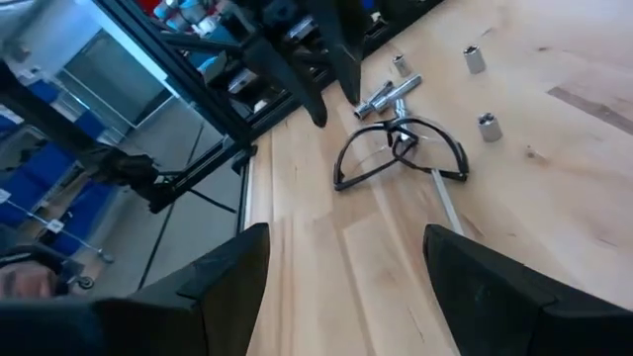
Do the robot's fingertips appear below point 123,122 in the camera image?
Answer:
yes
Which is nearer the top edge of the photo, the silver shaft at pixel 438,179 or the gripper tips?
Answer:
the silver shaft at pixel 438,179
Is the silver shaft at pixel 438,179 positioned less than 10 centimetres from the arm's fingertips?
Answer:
no
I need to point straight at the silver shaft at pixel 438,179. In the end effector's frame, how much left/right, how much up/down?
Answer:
right 9.8 centimetres and down 4.5 centimetres
